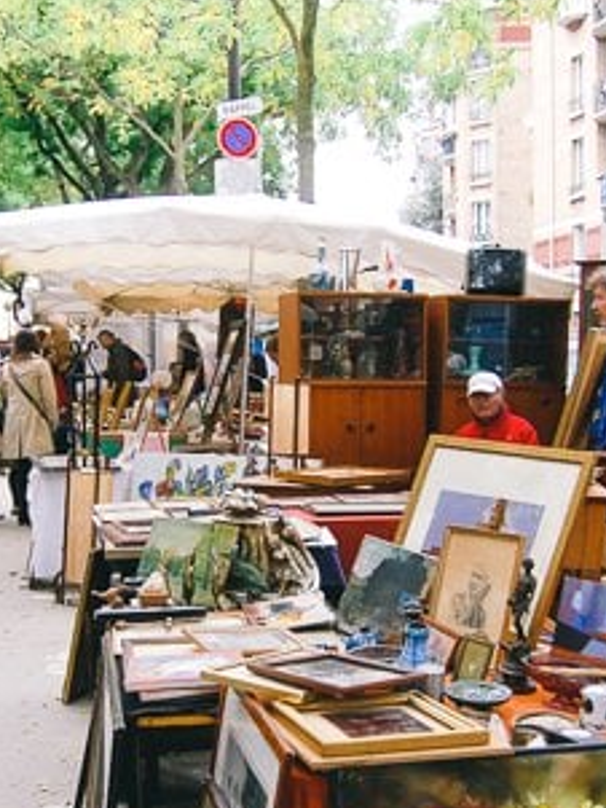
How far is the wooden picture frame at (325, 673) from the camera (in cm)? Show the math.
Edges: (249, 671), (425, 678)
Physical size ≈ 38.5 cm
Size in pixels = √((425 - 249)² + (678 - 671)²) = 176 px
Focal length ≈ 1450 px
Distance = focal length × physical size / size in pixels = 1450 × 38.5 / 176 = 317.2 cm
